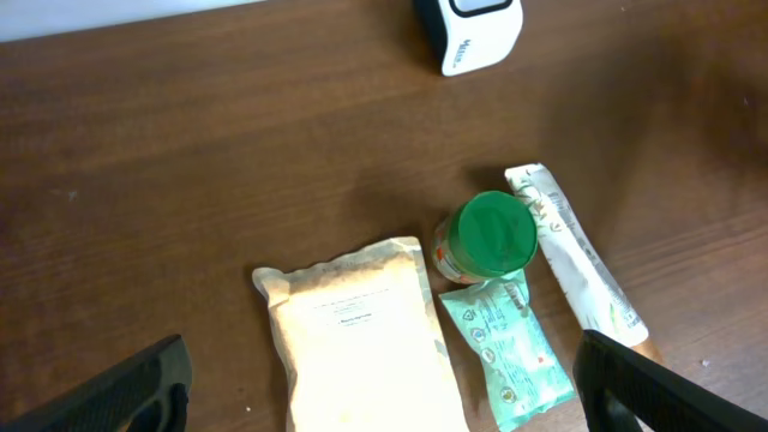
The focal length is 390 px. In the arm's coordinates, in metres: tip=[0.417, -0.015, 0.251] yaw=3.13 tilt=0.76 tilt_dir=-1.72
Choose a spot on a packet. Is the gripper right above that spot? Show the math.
Packet: at (355, 325)
Where the gripper would land: (344, 340)
Offset right in the picture ~ 0.009 m
Offset up in the picture ~ 0.011 m
Picture right, in the arm's axes = (cos(yaw), sin(yaw)) = (cos(3.13), sin(3.13)) = (-1.000, 0.012)
Picture up, in the arm's axes = (-sin(yaw), cos(yaw)) = (-0.012, -1.000)
Move = offset right * picture right + offset up * picture up = 0.009 * (-1.000, 0.012) + 0.011 * (-0.012, -1.000) = (-0.009, -0.011) m
Target = tip + move = (0.417, -0.015) + (-0.009, -0.011) = (0.408, -0.026) m
Distance to move = sqrt((-0.009)**2 + (-0.011)**2) = 0.014 m
Lined up (within 0.02 m)? 0.014 < 0.02, so yes
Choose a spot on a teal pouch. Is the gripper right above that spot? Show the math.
Teal pouch: at (529, 385)
Where the gripper would land: (344, 340)
Offset right in the picture ~ 0.154 m
Offset up in the picture ~ -0.035 m
Picture right, in the arm's axes = (cos(yaw), sin(yaw)) = (cos(3.13), sin(3.13)) = (-1.000, 0.012)
Picture up, in the arm's axes = (-sin(yaw), cos(yaw)) = (-0.012, -1.000)
Move = offset right * picture right + offset up * picture up = 0.154 * (-1.000, 0.012) + (-0.035) * (-0.012, -1.000) = (-0.154, 0.037) m
Target = tip + move = (0.417, -0.015) + (-0.154, 0.037) = (0.263, 0.022) m
Distance to move = sqrt((-0.154)**2 + 0.037**2) = 0.158 m
Lined up (within 0.02 m)? 0.158 >= 0.02, so no
